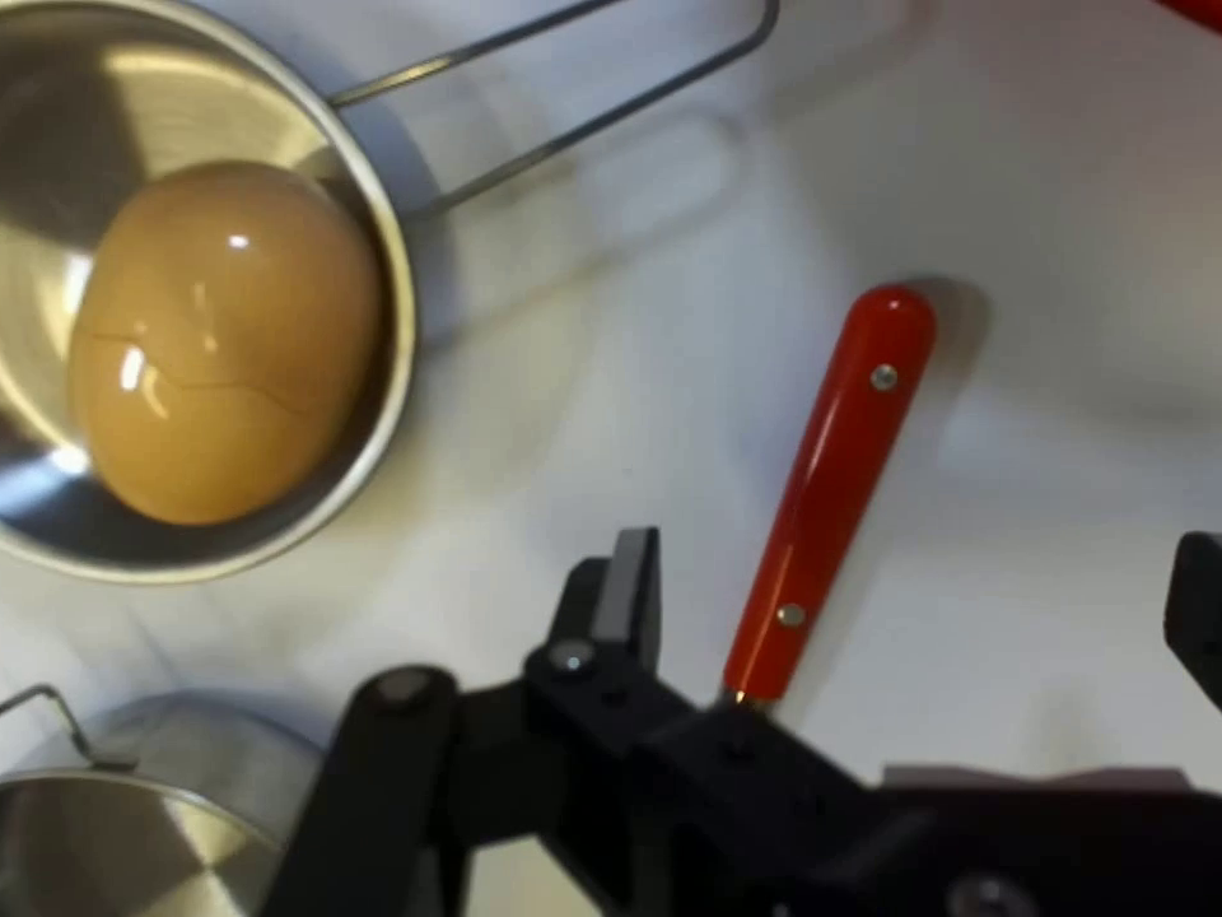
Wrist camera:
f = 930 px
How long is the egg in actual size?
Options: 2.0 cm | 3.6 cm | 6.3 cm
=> 6.3 cm
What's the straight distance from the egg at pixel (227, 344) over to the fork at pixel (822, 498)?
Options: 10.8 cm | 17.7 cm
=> 10.8 cm
